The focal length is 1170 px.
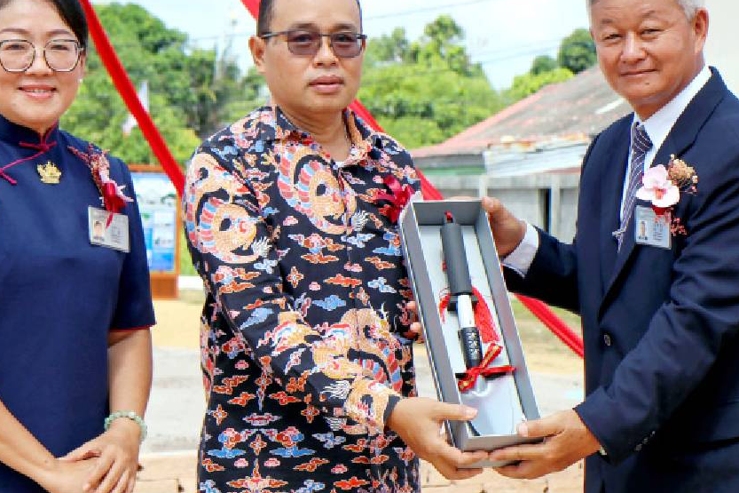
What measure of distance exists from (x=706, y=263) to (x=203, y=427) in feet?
3.09

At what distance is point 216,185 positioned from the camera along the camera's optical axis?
2.04 m

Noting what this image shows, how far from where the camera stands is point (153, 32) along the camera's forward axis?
3158 cm

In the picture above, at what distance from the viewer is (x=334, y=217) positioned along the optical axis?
2098 millimetres

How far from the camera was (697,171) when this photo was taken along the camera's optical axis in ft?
6.76

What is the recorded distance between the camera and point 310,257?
2058mm

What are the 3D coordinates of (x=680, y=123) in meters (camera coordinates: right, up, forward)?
(0.57, 0.22, 2.13)

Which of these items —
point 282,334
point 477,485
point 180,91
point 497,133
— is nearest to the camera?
point 282,334

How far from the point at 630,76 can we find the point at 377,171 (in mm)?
498

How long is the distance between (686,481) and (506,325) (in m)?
0.41

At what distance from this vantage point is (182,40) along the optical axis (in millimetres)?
31482

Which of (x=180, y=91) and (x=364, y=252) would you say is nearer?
(x=364, y=252)

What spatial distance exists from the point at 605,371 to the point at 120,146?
23770 mm

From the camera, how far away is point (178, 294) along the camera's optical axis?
14949 millimetres

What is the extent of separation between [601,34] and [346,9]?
468 mm

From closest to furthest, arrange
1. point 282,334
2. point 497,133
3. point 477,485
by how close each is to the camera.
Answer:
point 282,334 → point 477,485 → point 497,133

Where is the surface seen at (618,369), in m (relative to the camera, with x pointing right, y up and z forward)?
(0.43, -0.21, 2.04)

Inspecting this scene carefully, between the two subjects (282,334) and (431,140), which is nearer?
(282,334)

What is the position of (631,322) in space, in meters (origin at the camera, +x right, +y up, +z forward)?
(0.47, -0.14, 2.12)

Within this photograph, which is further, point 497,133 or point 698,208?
point 497,133

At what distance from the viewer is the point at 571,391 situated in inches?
266

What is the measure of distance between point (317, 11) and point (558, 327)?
2.66 m

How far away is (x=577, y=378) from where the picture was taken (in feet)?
25.0
